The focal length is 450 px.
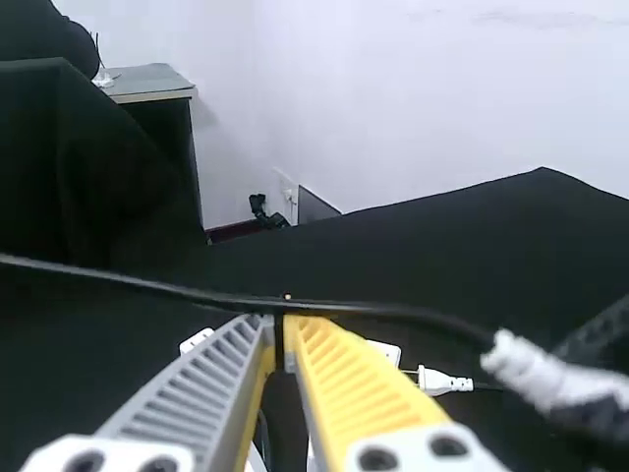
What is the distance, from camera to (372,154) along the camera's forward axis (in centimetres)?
111.9

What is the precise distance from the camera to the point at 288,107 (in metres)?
1.440

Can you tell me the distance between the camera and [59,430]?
1.029 ft

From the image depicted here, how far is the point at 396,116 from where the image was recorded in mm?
1013

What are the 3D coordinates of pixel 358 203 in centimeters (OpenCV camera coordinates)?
(14.8, -7.7, 122.7)

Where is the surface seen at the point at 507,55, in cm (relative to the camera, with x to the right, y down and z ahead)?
(34.0, -29.3, 75.1)

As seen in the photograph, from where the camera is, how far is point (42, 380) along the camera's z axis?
0.354 metres

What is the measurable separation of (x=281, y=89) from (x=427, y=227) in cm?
99.8

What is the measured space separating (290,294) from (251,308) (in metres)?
0.341

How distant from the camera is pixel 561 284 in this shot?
0.478 m

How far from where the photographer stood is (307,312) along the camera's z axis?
0.390 ft

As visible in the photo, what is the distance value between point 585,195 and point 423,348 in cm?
47.5

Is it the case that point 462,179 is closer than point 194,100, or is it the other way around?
point 462,179

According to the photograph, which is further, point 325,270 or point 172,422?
point 325,270

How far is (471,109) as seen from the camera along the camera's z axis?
0.837 metres

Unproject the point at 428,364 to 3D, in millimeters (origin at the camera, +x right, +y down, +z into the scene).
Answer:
(103, 111, 372)

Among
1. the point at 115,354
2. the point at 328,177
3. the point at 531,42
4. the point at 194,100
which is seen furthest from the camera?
the point at 194,100

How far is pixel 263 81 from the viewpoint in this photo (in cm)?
153.9

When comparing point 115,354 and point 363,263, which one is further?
point 363,263

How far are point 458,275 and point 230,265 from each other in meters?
0.254

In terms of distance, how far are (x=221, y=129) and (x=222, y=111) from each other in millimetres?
63

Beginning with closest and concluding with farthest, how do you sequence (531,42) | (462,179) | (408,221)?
(408,221) < (531,42) < (462,179)

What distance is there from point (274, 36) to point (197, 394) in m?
1.468
